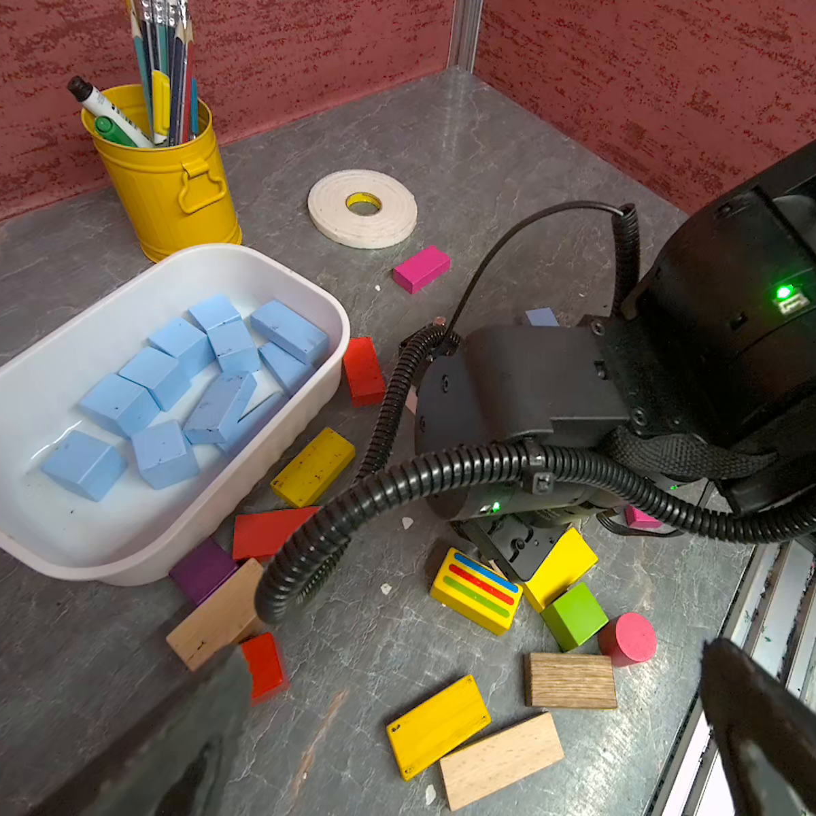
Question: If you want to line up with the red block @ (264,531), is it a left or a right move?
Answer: left

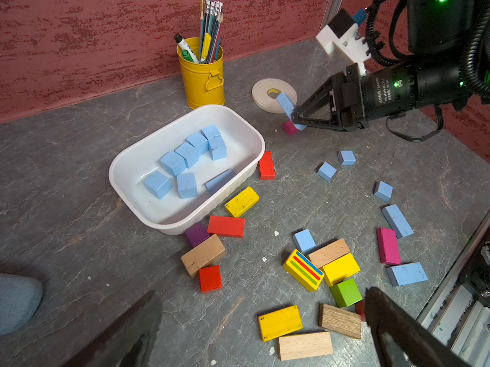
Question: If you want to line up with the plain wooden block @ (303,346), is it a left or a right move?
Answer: right

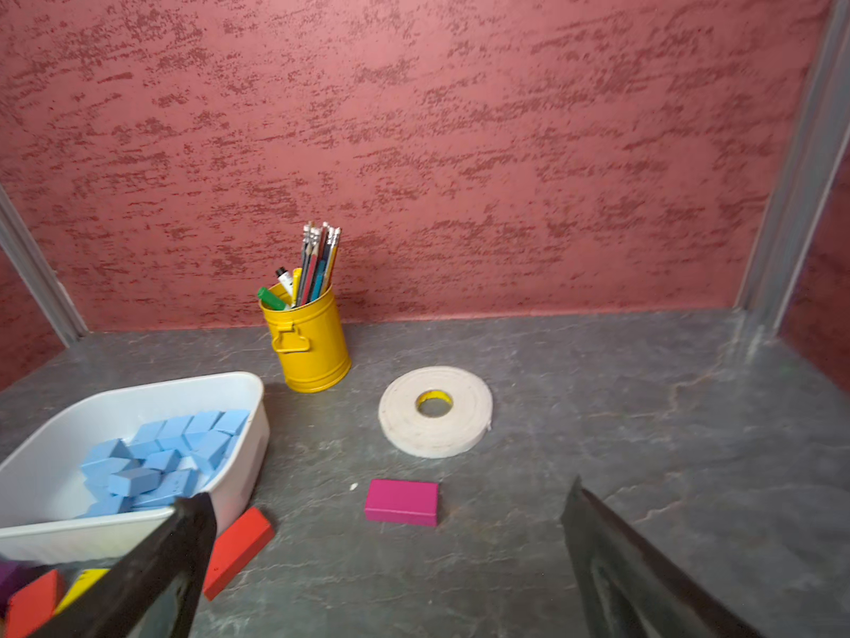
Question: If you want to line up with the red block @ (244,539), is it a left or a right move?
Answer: left

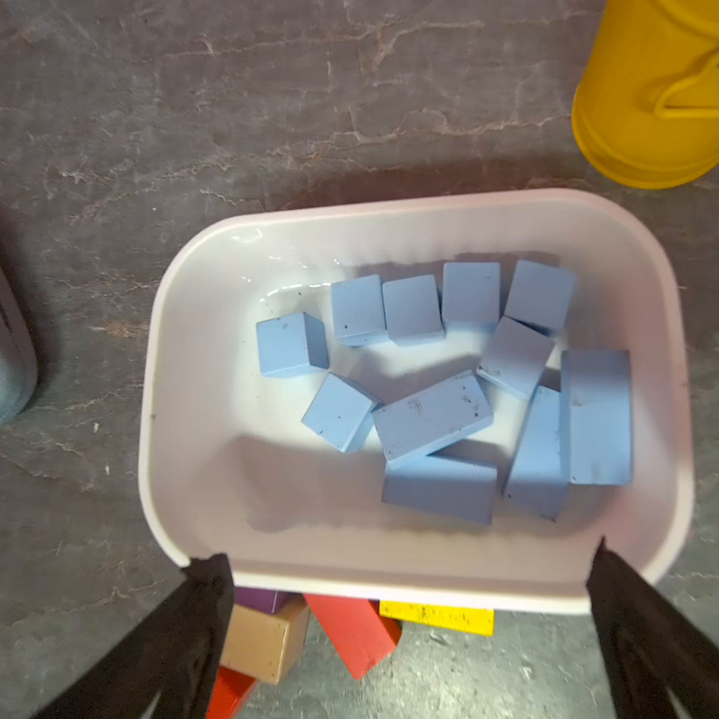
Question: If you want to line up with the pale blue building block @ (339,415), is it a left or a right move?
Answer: left

